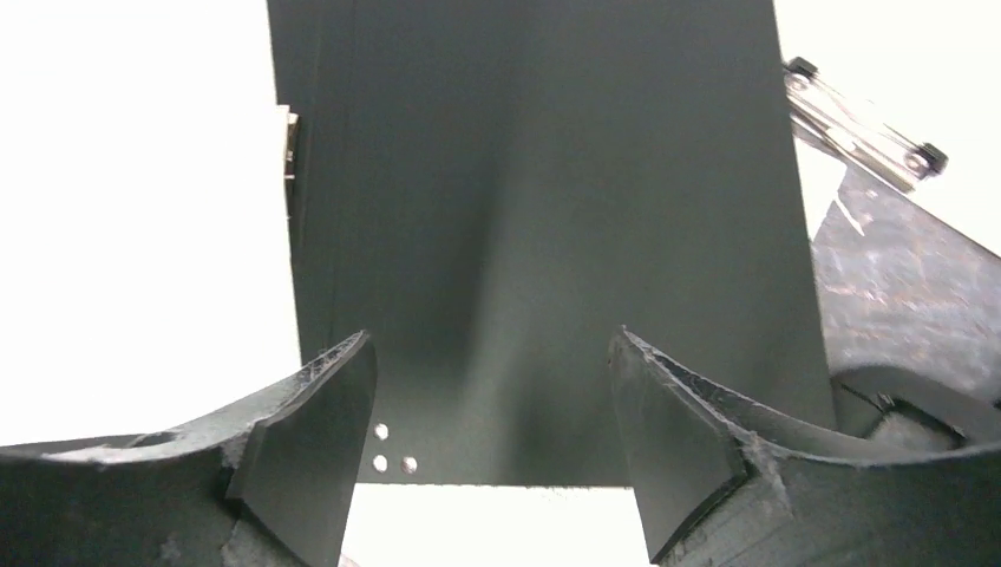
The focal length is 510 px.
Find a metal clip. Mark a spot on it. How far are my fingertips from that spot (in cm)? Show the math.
Where the fingertips would meet: at (492, 342), depth ≈ 15.0 cm
Metal clip: at (902, 162), depth ≈ 26.8 cm
Ahead = object depth - fingertip depth = 26.8 - 15.0 = 11.8 cm
Right of the fingertips ≈ 21.6 cm
Down from the fingertips ≈ -8.2 cm
Straight-line distance = √(ahead² + right² + down²) = √(11.8² + 21.6² + (-8.2)²) = 25.9 cm
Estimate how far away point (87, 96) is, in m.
0.308
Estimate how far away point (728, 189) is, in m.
0.271
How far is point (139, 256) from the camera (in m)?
0.281
